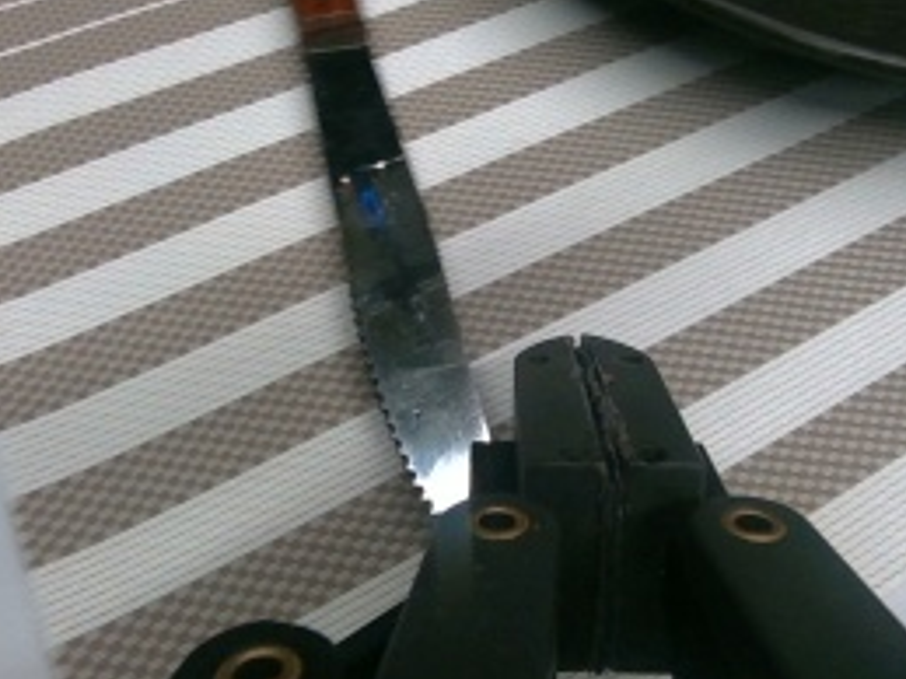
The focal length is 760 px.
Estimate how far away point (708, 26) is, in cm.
15.7
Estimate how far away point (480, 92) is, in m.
0.146
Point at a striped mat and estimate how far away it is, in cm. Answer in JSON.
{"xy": [858, 302], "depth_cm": 12.7}
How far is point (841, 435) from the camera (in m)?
0.116
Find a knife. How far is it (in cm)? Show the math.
Position in the image: (390, 267)
Endpoints: (339, 227), (420, 205)
Size in pixels = sqrt((420 - 339)^2 + (227 - 205)^2) = 84 px
True size ≈ 1.4 cm
Distance = focal length * true size / size in pixels = 760 * 1.4 / 84 = 12.7 cm
